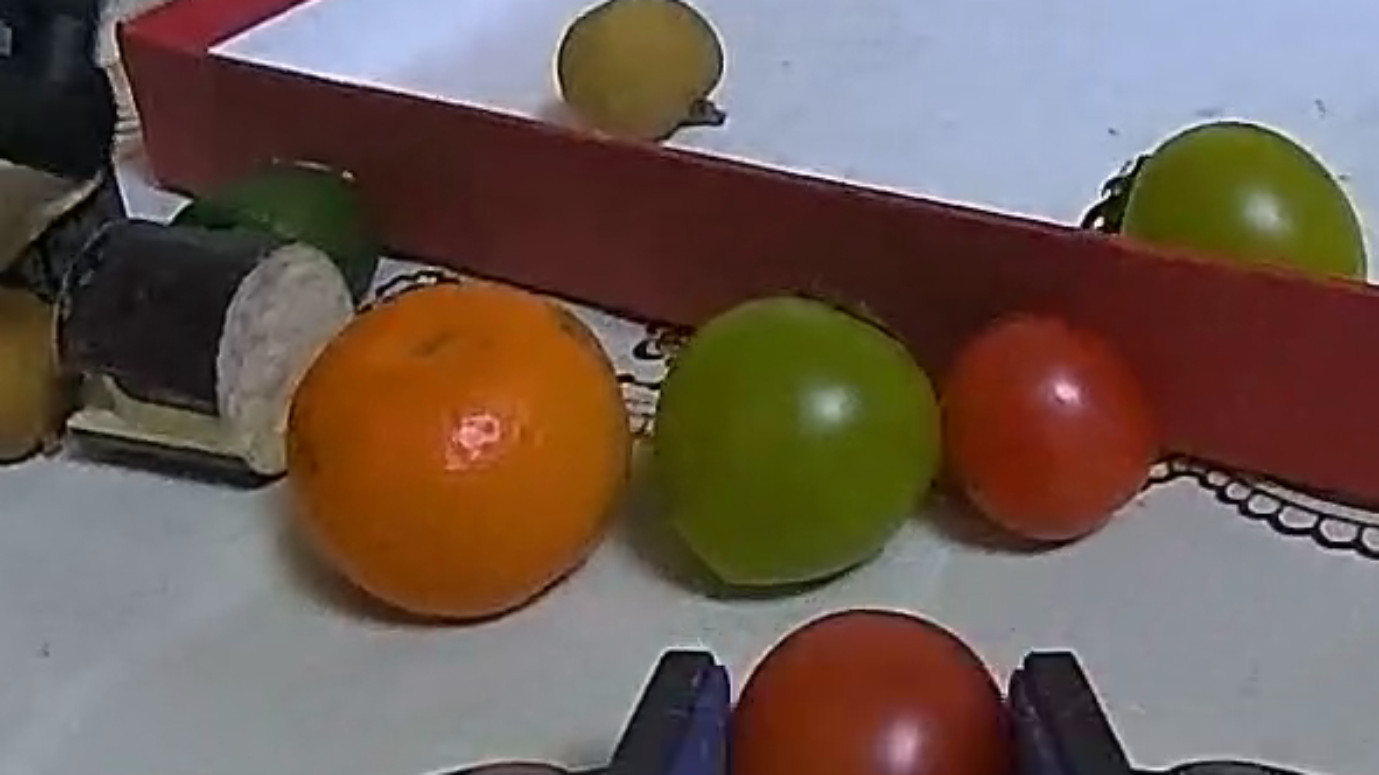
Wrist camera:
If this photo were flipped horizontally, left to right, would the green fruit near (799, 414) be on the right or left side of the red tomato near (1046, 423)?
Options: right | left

right

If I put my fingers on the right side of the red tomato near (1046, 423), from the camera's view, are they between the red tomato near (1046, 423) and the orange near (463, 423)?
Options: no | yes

no

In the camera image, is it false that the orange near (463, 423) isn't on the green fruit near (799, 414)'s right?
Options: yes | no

no

